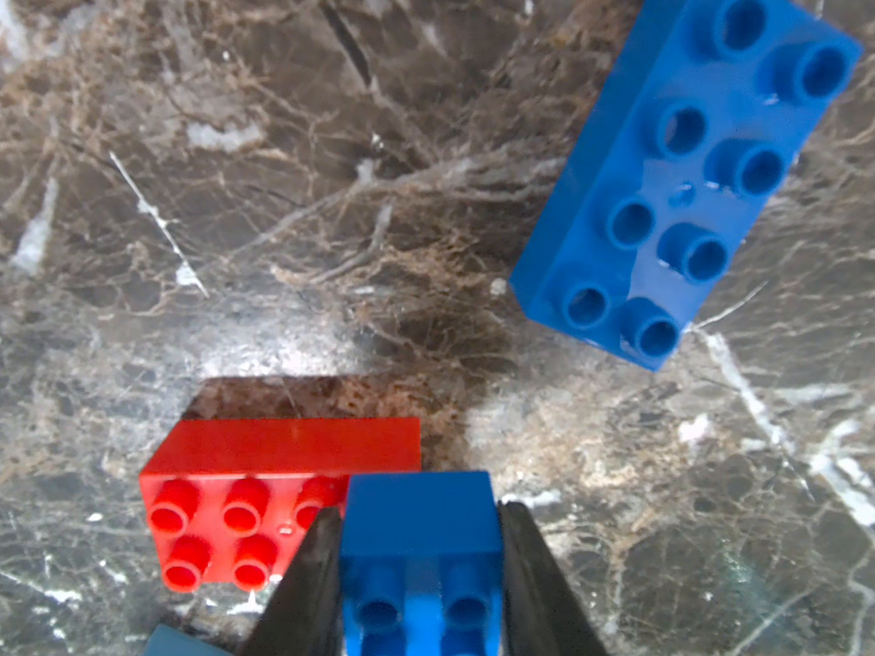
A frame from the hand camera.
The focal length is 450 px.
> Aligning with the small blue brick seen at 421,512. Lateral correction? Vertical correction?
left 0.1 centimeters / up 0.9 centimeters
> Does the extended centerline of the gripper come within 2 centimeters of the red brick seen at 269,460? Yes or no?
no
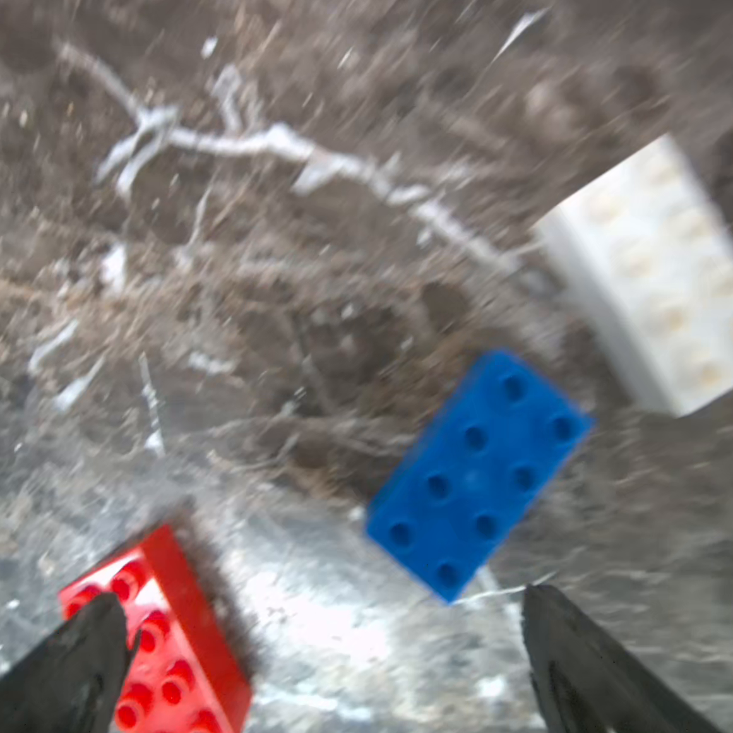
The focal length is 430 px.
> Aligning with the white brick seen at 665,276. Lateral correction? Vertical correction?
right 9.0 centimeters / up 5.8 centimeters
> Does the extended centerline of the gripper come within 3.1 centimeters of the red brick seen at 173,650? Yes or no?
no
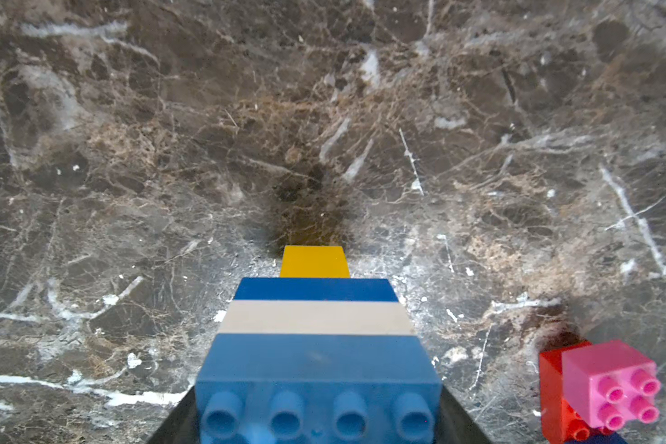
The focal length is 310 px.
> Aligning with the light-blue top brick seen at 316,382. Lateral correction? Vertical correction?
right 0.0 centimeters / up 2.1 centimeters
